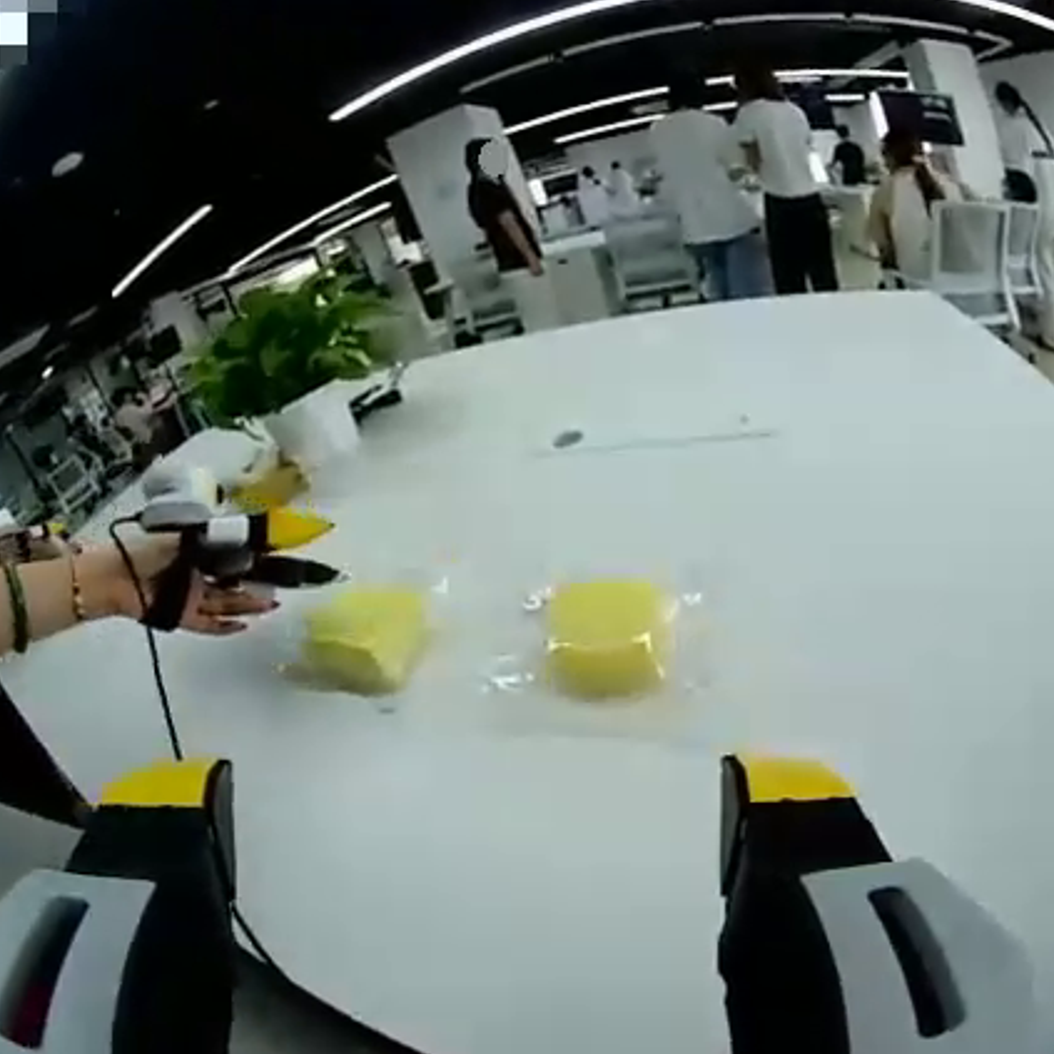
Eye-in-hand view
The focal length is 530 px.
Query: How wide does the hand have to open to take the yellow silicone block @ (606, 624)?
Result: 0.076 meters
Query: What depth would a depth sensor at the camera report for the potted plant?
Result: 0.762 meters
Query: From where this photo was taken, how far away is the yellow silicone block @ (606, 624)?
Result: 0.319 meters
